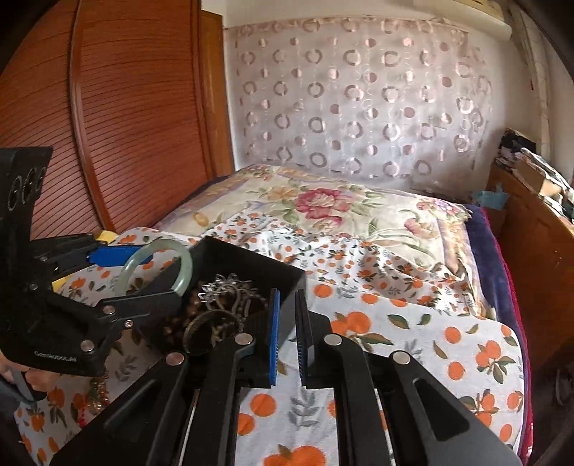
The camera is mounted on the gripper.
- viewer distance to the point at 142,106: 682 mm.
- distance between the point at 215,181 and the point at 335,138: 1106 mm.
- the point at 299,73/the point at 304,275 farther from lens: The point at 299,73.
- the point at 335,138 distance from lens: 1715 mm.
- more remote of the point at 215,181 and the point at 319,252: The point at 215,181.
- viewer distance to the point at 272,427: 125 mm.
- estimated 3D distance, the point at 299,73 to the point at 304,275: 1952 mm.
